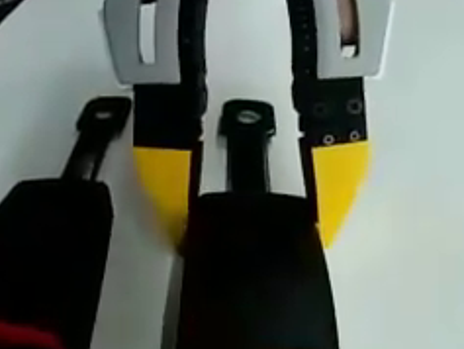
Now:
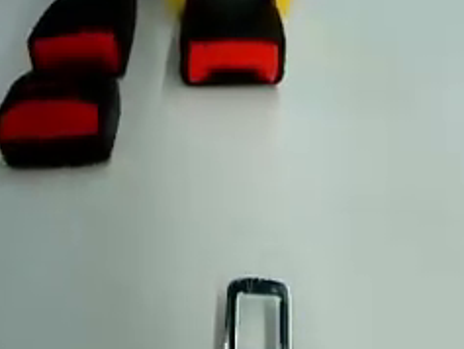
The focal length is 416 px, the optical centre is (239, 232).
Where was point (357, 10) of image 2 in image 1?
[421, 212]
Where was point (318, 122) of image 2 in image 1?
out of view
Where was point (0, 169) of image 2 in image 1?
out of view
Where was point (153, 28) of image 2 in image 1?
[136, 253]
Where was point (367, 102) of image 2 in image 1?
out of view
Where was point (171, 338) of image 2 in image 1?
out of view
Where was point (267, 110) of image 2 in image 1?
out of view
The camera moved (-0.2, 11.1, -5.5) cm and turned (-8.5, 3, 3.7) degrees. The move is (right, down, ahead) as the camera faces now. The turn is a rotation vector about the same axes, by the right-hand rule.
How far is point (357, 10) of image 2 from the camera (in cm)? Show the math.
Same point in image 1: (421, 212)
Lens distortion: too large to triangulate
Depth by eye ≈ 25.7 cm
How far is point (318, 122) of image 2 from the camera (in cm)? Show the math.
Same point in image 1: out of view, so can't triangulate
Depth by eye ≈ 20.0 cm
